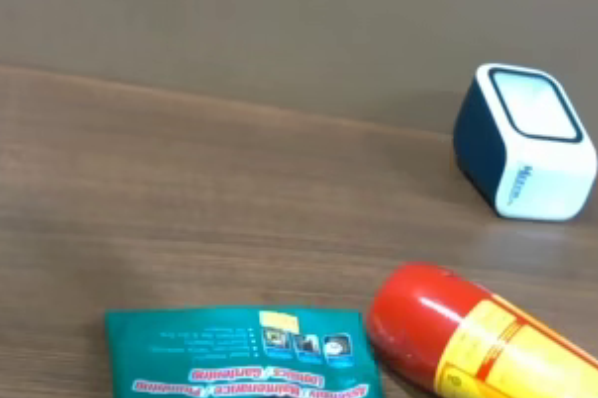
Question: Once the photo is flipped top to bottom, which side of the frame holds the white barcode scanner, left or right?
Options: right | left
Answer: right

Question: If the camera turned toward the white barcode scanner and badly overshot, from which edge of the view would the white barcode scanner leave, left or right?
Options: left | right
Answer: left

